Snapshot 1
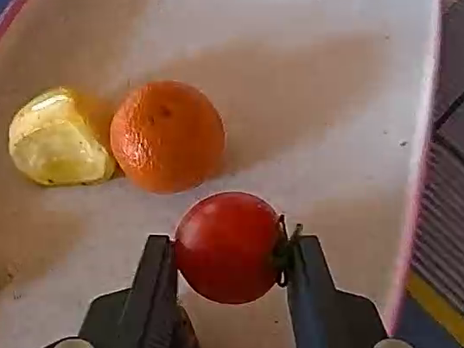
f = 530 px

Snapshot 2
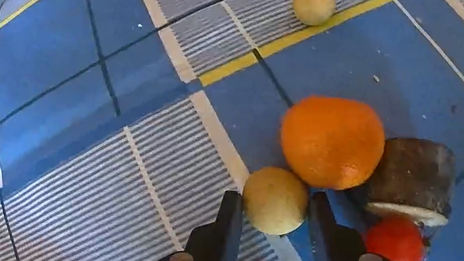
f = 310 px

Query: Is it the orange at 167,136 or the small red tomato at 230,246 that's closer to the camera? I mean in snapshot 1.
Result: the small red tomato
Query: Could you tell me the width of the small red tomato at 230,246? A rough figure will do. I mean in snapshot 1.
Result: about 2 cm
